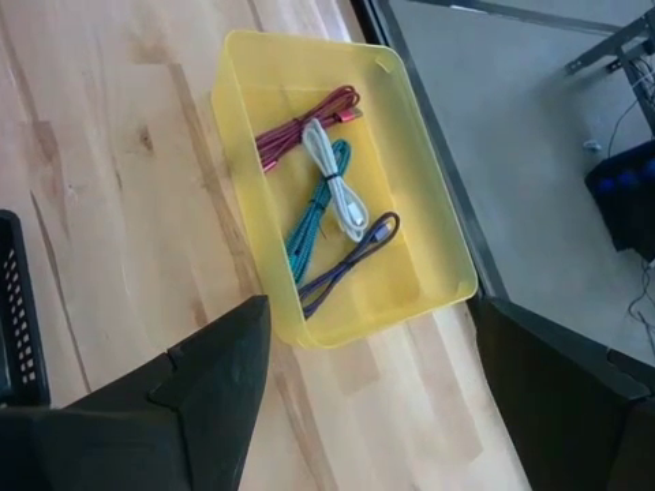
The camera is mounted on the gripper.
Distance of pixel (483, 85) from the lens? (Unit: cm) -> Its depth is about 218.7 cm.
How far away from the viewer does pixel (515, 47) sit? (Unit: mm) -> Close to 2467 mm.
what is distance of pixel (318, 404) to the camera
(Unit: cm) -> Somewhere near 36.5 cm.
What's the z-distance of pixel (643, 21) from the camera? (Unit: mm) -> Its depth is about 2334 mm.
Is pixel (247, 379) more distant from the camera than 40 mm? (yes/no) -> yes
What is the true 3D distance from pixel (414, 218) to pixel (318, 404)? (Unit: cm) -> Straight line: 20.8 cm.
